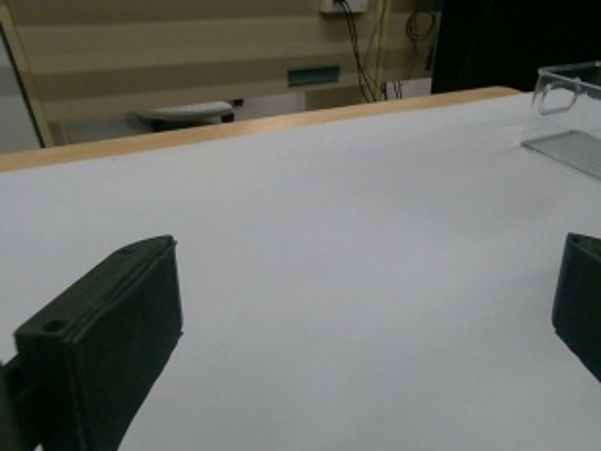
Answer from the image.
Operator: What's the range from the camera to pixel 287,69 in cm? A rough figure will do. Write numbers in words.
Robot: One hundred fifty centimetres.
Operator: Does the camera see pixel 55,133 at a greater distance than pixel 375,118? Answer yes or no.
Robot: Yes.
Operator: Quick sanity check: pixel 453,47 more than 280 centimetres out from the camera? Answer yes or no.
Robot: No.
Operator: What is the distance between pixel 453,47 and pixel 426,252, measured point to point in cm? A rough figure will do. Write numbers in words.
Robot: One hundred forty centimetres.
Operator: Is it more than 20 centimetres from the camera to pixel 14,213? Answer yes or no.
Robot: Yes.
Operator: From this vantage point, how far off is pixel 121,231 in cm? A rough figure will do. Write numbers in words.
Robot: Twenty-eight centimetres.
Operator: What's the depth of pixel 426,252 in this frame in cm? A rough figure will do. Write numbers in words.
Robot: Twenty-six centimetres.
